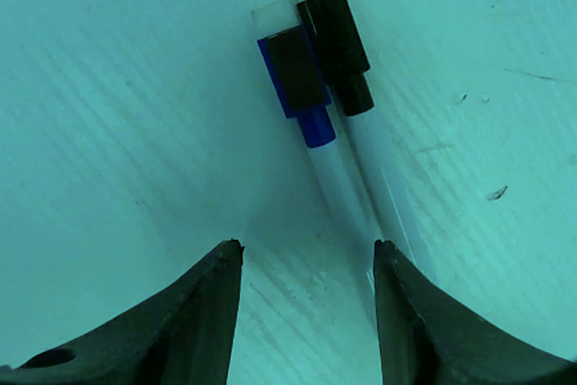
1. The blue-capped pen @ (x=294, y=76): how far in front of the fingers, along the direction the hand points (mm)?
31 mm
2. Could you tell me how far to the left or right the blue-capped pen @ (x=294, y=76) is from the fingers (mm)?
5 mm to the left
